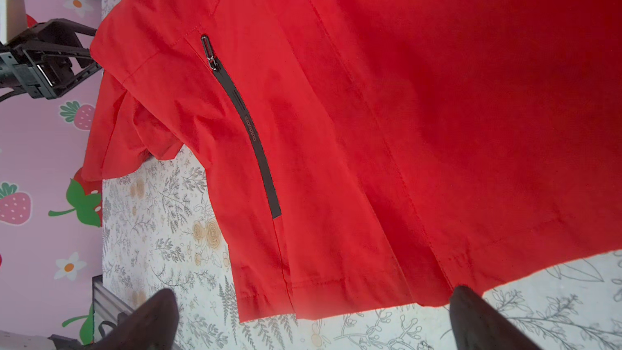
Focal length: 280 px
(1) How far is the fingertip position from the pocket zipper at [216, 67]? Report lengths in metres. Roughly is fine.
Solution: 0.28
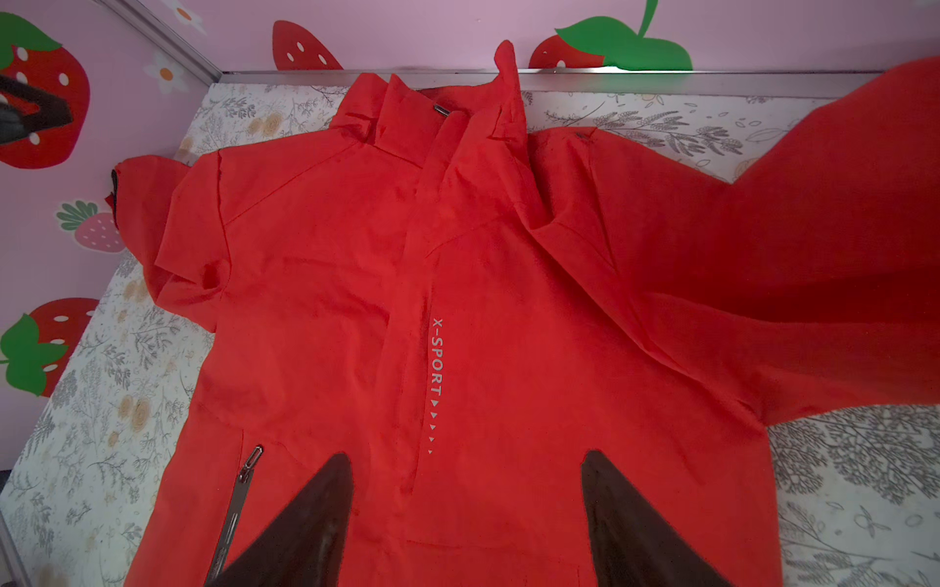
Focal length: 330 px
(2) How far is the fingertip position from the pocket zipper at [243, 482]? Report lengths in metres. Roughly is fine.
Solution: 0.32
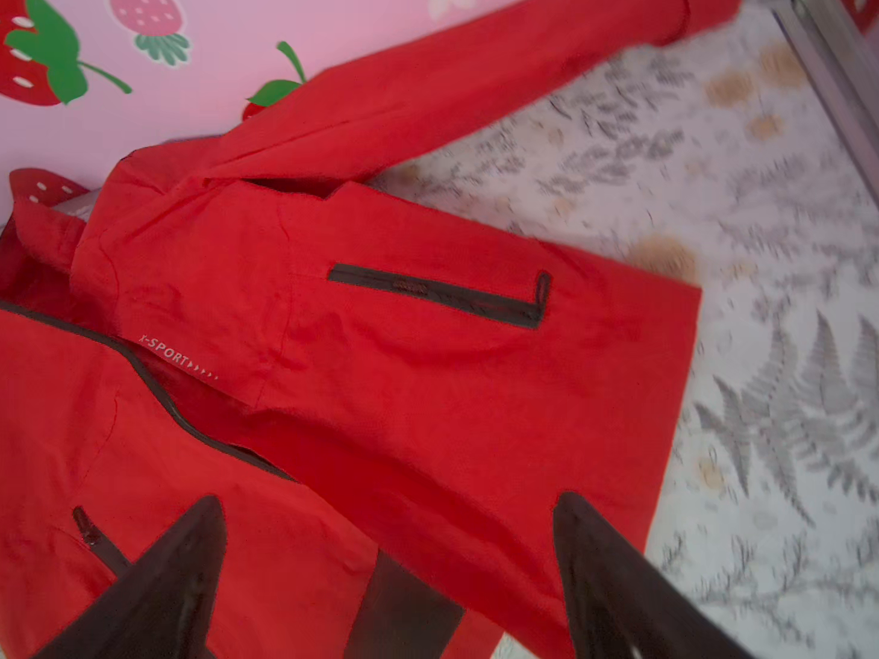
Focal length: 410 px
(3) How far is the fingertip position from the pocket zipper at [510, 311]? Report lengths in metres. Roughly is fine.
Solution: 0.23
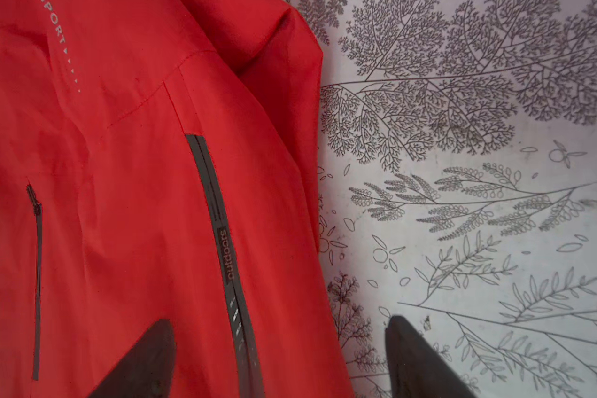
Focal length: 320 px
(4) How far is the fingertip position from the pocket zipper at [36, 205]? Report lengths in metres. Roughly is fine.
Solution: 0.36
